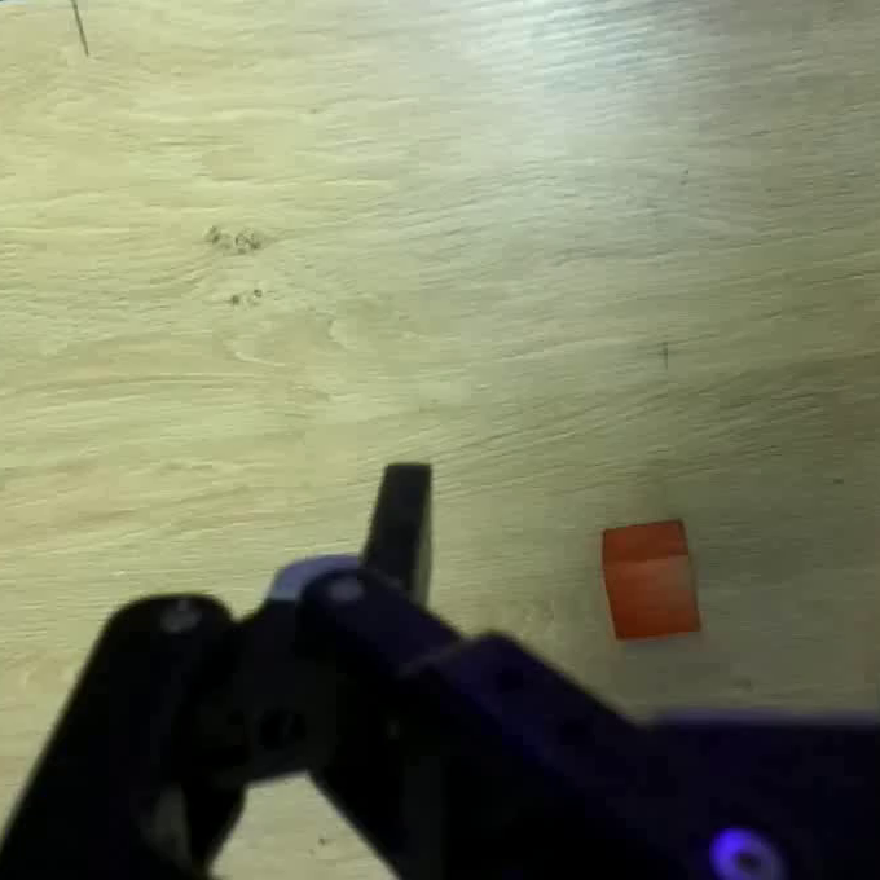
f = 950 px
The orange block is approximately 39 millimetres in width.
Seen from the camera, the orange block lies at a depth of 429 millimetres.
